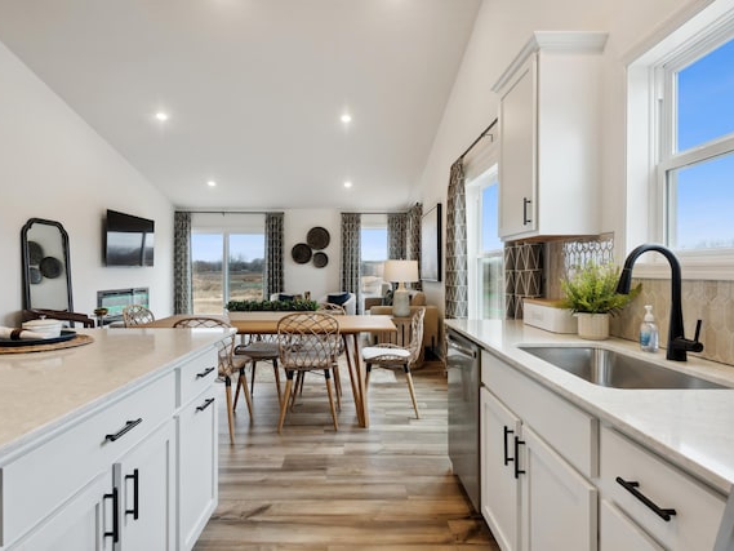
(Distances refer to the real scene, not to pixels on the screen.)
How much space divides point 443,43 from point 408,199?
3774 millimetres

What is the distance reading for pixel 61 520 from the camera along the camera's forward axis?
874 millimetres

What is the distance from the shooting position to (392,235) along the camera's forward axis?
27.1 ft

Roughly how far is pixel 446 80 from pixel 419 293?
9.43 feet

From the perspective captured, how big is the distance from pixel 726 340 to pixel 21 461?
1.90 m

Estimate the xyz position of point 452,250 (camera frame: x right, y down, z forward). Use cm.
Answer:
(94, -27, 455)

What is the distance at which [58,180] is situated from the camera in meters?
4.74

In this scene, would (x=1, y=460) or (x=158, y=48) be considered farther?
(x=158, y=48)

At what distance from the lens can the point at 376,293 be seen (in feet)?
27.3

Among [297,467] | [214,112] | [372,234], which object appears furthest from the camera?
[372,234]

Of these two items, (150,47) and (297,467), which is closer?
(297,467)

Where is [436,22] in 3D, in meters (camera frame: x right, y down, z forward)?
(0.66, -2.41, 3.92)

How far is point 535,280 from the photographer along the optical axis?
2.54m

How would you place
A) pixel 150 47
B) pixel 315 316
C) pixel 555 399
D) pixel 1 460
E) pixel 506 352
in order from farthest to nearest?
pixel 150 47, pixel 315 316, pixel 506 352, pixel 555 399, pixel 1 460

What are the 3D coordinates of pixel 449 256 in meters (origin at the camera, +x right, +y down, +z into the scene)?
(0.93, -0.22, 4.68)

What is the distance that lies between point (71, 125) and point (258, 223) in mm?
3724

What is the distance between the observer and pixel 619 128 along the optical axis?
1833mm

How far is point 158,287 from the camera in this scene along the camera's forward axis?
7.37 m

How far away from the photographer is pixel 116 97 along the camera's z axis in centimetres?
480

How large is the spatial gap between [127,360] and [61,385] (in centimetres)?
31

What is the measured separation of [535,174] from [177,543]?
7.03 ft

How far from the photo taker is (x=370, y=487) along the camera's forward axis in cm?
228

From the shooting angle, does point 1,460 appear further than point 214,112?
No
